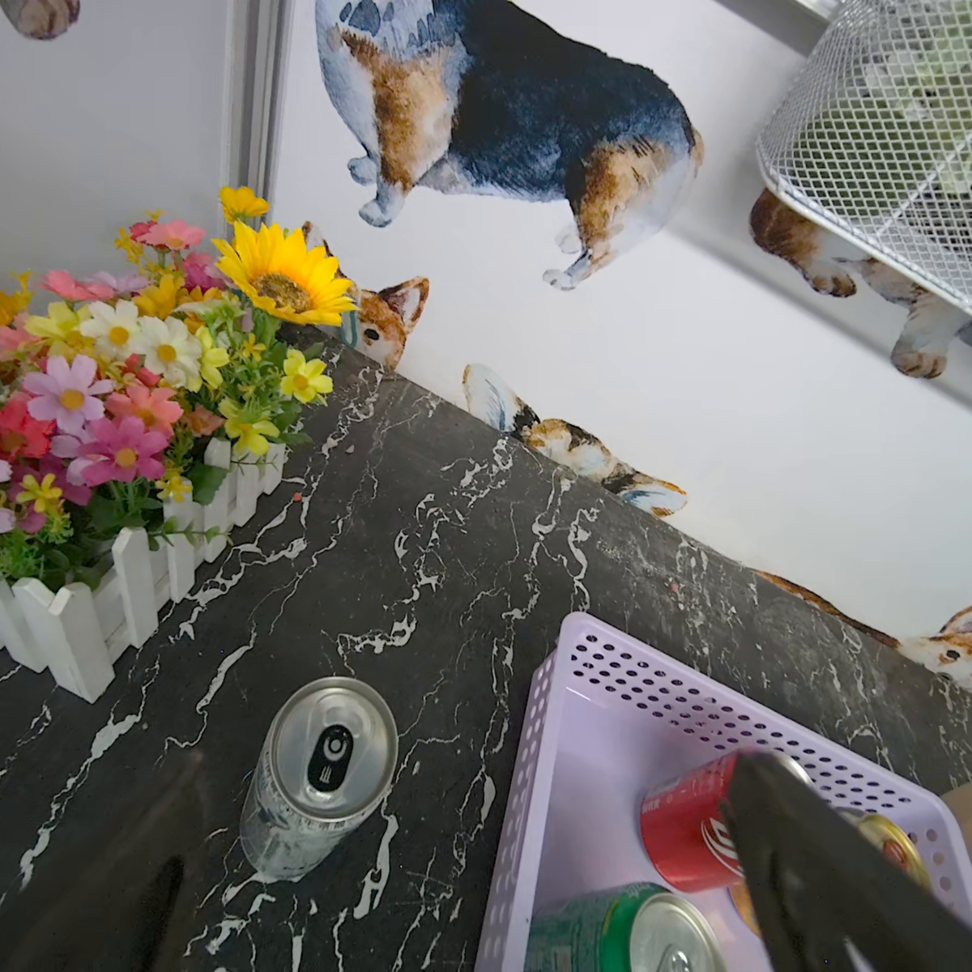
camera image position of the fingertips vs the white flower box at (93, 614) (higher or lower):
Lower.
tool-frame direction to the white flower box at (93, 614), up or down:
Down.
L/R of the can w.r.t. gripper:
Left.
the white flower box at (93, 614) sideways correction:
19.8 cm to the left.
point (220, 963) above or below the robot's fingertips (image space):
Below.
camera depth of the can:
22.0 cm.
